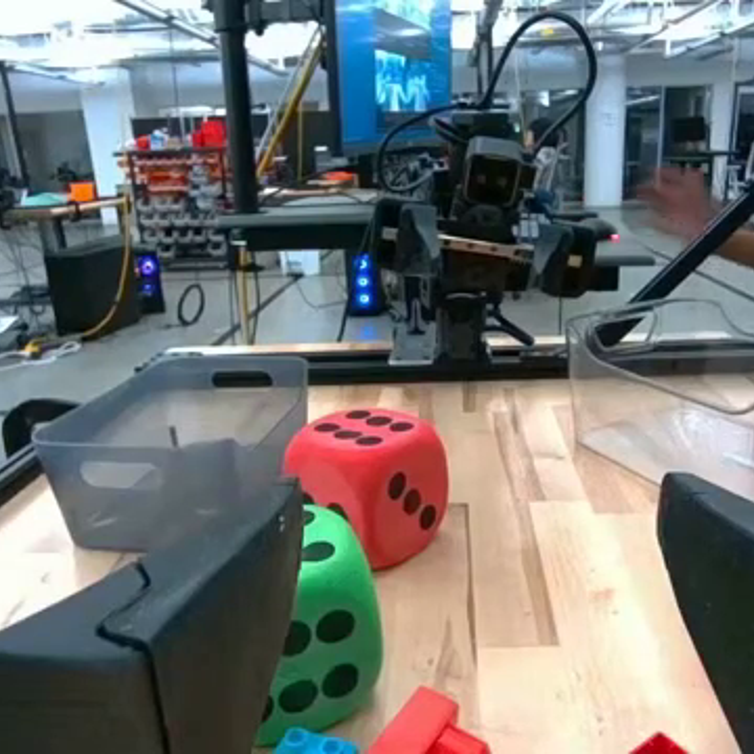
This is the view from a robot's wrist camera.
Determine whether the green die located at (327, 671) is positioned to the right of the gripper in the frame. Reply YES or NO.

NO.

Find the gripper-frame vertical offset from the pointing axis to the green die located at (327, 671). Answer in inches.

6.4 in down.

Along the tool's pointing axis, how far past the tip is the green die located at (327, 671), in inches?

Approximately 5.4 in.

